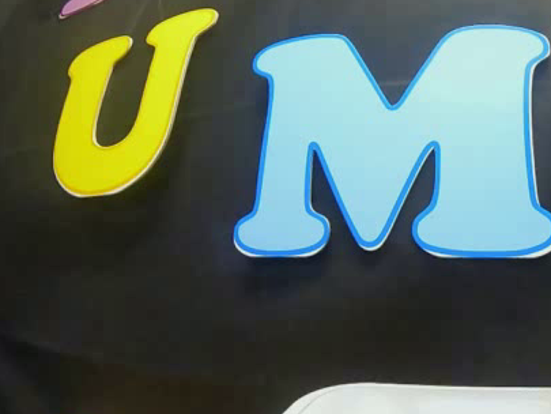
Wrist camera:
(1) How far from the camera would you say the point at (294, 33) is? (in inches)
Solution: 20 inches
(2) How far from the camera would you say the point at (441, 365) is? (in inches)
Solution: 16 inches
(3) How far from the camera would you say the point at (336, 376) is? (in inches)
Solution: 17 inches
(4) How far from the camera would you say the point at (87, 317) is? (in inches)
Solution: 24 inches
